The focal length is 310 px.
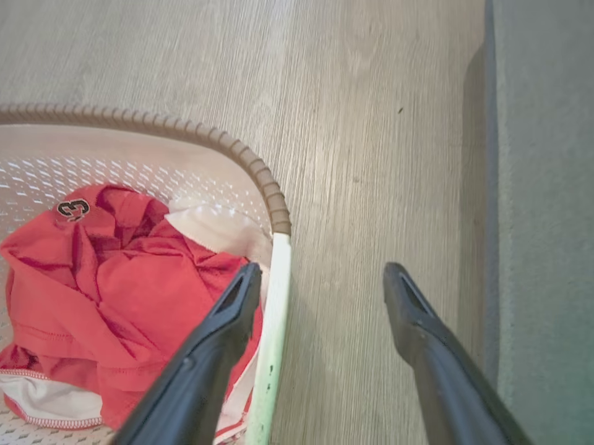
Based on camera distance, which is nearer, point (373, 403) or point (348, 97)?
point (373, 403)

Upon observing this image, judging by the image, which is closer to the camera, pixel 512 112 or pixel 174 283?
pixel 512 112

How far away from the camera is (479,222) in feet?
0.94

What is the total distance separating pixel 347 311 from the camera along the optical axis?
28.7 centimetres

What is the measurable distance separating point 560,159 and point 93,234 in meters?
0.32

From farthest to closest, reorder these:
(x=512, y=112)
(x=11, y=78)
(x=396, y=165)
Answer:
(x=11, y=78) > (x=396, y=165) > (x=512, y=112)

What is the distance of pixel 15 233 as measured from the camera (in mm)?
240

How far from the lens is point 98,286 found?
0.25 meters

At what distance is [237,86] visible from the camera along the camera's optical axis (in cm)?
37.2

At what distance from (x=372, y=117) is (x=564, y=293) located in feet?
0.85

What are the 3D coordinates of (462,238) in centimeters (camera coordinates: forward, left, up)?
(28.5, -16.1, -1.6)

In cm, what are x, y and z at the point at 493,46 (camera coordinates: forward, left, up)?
(20.6, -14.1, 12.8)

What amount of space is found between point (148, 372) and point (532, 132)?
28.8 cm

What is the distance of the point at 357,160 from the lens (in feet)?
1.06

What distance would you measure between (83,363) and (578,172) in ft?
1.11

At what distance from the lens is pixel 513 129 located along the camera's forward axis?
16.9 centimetres

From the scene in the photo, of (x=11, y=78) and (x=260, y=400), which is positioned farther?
(x=11, y=78)

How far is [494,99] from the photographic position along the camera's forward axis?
7.66 inches

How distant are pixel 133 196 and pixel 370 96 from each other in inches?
10.37

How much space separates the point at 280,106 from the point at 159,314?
0.25m

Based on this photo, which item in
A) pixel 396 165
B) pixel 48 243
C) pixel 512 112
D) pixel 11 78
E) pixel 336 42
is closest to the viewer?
pixel 512 112

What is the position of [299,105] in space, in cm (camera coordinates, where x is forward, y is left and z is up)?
(35.1, -0.3, 13.5)

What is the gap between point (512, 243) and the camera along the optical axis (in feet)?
0.53
